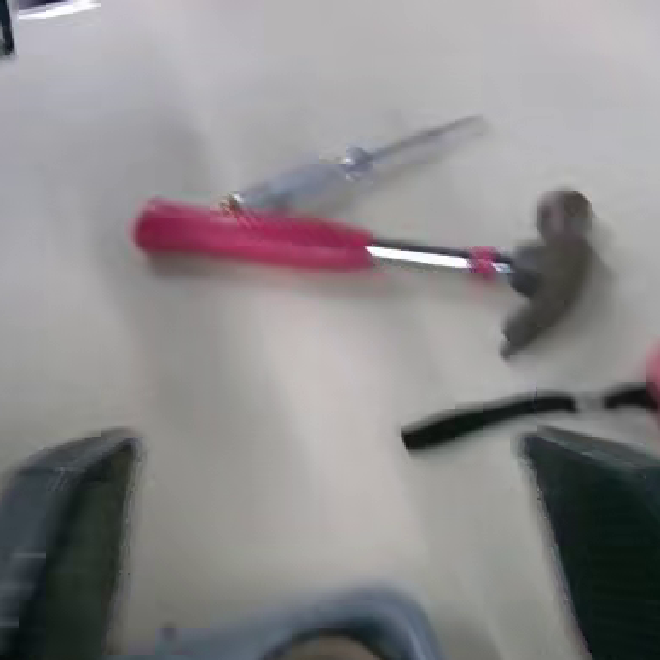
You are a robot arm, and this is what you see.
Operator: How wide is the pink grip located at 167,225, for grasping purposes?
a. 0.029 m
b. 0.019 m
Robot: b. 0.019 m
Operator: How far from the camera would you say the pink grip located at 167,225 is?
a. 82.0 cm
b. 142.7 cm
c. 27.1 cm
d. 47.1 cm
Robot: c. 27.1 cm
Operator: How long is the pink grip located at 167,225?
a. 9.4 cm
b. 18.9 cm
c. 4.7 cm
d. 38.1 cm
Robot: a. 9.4 cm
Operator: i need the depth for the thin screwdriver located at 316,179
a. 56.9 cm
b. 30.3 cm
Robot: b. 30.3 cm
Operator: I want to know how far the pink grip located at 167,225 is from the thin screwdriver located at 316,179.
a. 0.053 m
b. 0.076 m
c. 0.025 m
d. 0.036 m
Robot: b. 0.076 m
